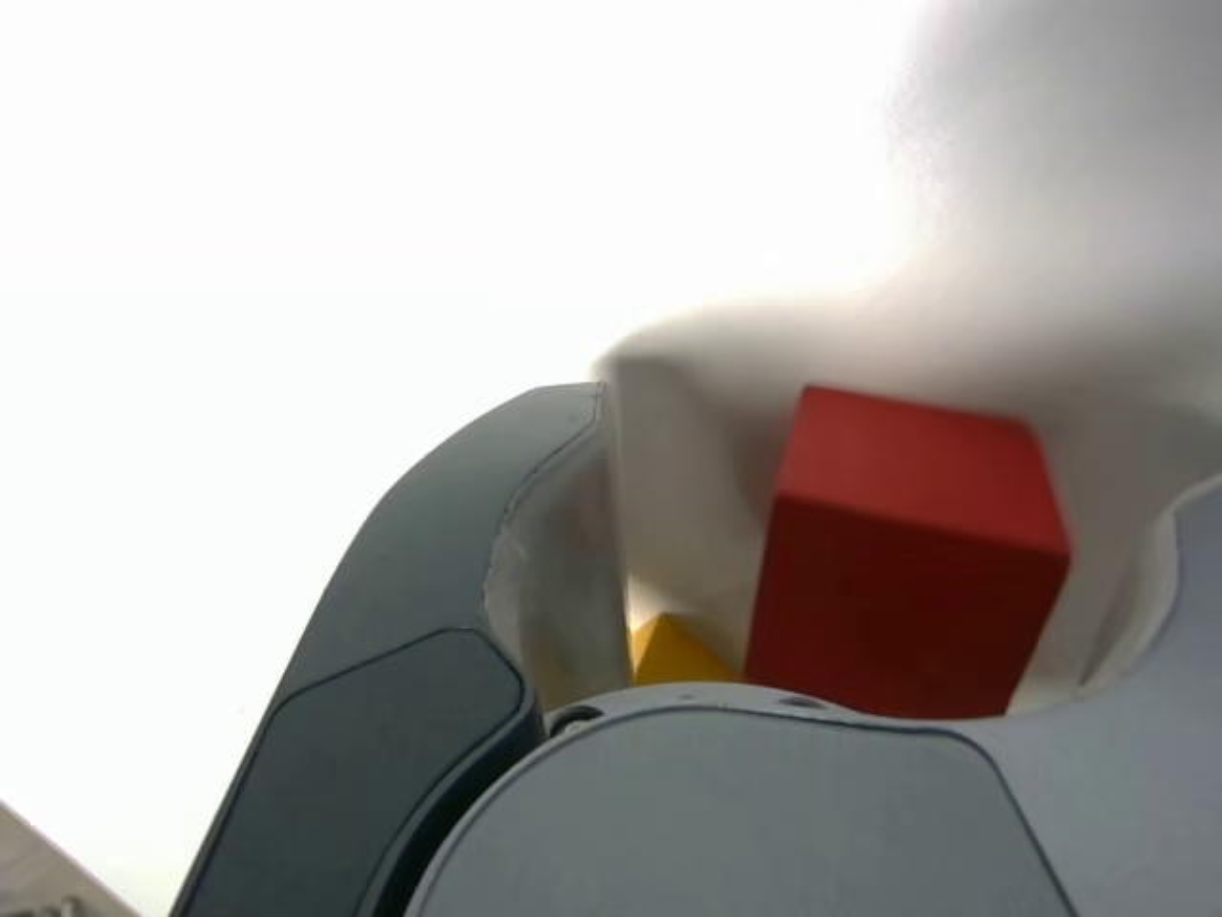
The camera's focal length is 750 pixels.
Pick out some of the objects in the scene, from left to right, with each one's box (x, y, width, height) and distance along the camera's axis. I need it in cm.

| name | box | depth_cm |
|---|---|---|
| yellow block | [632, 615, 107, 71] | 17.6 |
| red cube | [747, 388, 322, 330] | 10.6 |

